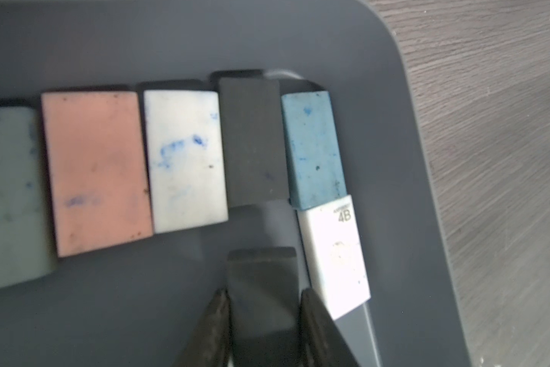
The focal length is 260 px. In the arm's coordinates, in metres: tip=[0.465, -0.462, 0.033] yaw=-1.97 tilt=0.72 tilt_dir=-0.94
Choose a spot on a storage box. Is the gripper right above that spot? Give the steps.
Storage box: at (85, 39)
Spot straight below the gripper: (260, 305)
Gap right in the image: about -0.058 m
Gap up in the image: about 0.078 m
Image right, in the arm's axes = (cos(yaw), sin(yaw)) = (cos(-1.97), sin(-1.97)) = (-0.389, -0.921)
Image up, in the arm's axes = (-sin(yaw), cos(yaw)) = (0.921, -0.389)
Move = gap right * image right + gap up * image up = -0.058 * (-0.389, -0.921) + 0.078 * (0.921, -0.389) = (0.094, 0.023) m
New position = tip + move = (0.465, -0.462) + (0.094, 0.023) = (0.559, -0.439) m
Distance to move = sqrt(0.094^2 + 0.023^2) = 0.097 m
Lined up (within 0.02 m)? 0.097 >= 0.02, so no
